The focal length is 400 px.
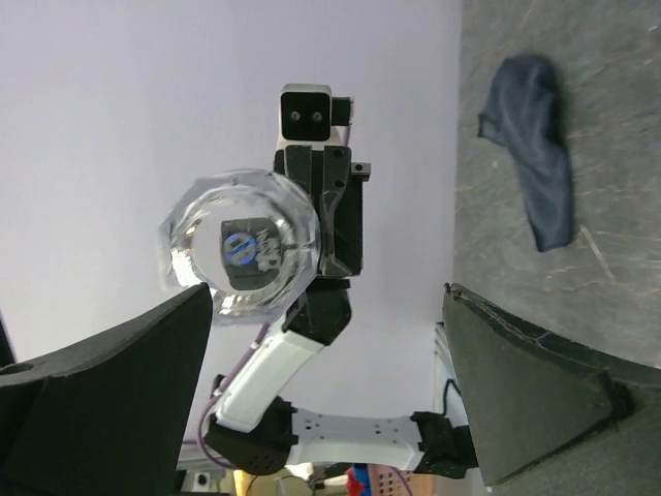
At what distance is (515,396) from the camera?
0.092m

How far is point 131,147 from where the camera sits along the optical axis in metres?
0.738

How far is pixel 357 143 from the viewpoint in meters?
0.782

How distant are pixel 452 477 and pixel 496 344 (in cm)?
60.4

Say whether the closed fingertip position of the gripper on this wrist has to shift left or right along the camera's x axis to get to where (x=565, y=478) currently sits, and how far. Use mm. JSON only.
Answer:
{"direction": "right", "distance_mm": 47}

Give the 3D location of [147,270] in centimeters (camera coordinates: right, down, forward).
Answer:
(-37.0, 4.2, 81.1)

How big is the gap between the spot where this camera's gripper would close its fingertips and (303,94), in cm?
22.3

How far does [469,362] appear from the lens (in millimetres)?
121

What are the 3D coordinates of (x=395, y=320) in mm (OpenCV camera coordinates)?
(146, 161, 911)

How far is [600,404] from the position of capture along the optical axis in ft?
0.207

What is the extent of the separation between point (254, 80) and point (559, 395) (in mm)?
756

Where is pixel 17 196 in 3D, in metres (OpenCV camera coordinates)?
(-0.583, -0.098, 0.742)

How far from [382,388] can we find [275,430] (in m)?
0.477

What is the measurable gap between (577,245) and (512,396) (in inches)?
15.73

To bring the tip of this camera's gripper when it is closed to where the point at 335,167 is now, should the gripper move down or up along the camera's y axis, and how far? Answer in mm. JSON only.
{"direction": "up", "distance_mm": 77}

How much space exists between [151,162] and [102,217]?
14.6 centimetres

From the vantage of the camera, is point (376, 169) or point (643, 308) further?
point (376, 169)

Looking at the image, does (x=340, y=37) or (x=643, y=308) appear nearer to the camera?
(x=643, y=308)

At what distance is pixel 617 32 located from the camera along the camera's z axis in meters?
0.352

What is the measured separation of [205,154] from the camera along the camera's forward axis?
757mm

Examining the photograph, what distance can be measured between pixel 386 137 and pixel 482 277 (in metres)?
0.323

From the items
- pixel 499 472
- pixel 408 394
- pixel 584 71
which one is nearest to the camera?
pixel 499 472

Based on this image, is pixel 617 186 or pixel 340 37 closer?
pixel 617 186

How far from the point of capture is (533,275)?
1.682 feet

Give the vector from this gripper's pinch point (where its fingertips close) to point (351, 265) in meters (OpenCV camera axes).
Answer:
(0.018, -0.005, 0.151)

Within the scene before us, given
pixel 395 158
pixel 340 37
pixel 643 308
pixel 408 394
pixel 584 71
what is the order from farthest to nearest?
pixel 408 394, pixel 395 158, pixel 340 37, pixel 584 71, pixel 643 308

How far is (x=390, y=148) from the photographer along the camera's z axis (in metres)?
0.792
